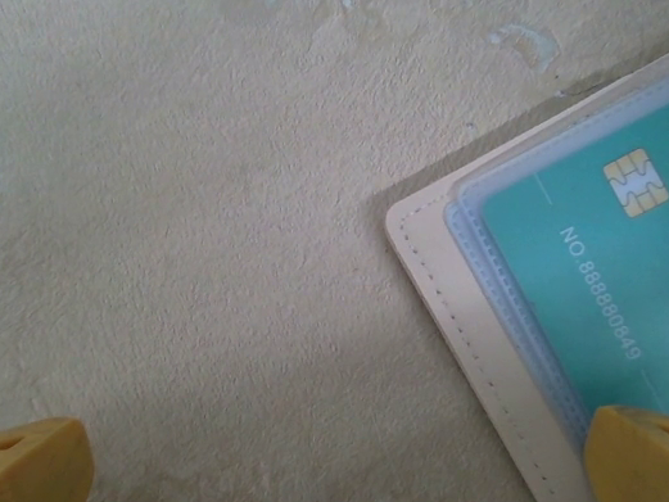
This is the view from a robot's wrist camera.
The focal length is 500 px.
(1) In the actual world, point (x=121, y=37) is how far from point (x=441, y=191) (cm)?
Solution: Approximately 7.9 cm.
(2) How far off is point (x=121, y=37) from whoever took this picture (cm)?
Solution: The depth is 11.1 cm.
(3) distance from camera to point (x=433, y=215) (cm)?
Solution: Roughly 10.5 cm.
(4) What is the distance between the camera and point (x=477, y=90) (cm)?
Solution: It's 10.8 cm away.
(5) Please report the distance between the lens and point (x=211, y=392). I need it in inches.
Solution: About 4.1 in.
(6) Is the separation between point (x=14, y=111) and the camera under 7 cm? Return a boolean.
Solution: false
